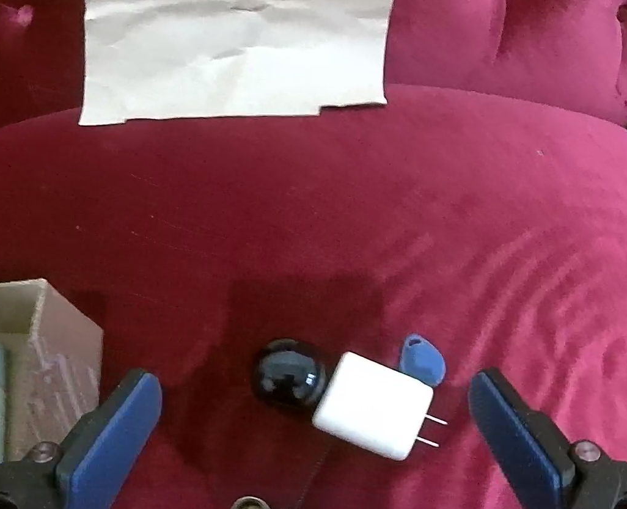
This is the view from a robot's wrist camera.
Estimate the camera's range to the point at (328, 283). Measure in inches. about 9.3 in
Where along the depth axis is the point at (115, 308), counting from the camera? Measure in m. about 0.224 m
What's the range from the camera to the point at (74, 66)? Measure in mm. about 324 mm
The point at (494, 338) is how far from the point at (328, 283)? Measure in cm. about 11.3 cm
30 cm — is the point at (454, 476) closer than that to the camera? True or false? true
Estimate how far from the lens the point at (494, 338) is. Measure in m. about 0.216 m
